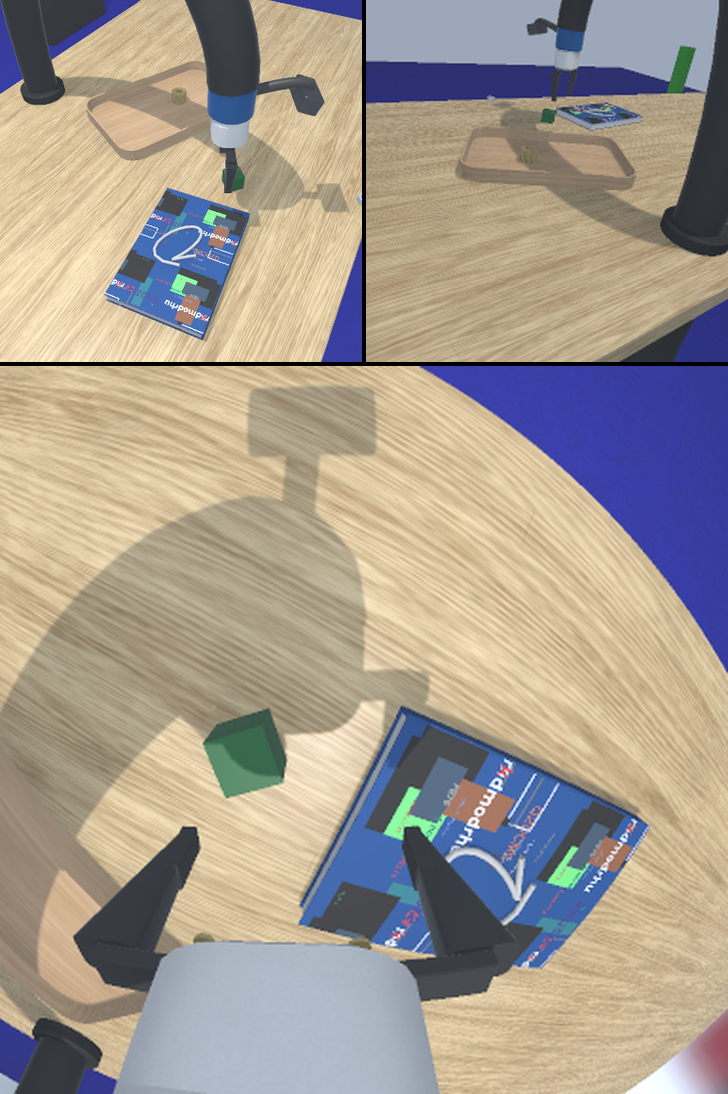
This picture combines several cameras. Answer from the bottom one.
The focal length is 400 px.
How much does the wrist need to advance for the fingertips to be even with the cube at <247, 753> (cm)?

around 3.2 centimetres

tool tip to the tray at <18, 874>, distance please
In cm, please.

around 24.1 centimetres

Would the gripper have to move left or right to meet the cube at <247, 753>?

left

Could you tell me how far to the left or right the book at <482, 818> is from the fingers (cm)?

right 9.3 centimetres

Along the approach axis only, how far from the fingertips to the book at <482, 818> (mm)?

around 45 millimetres

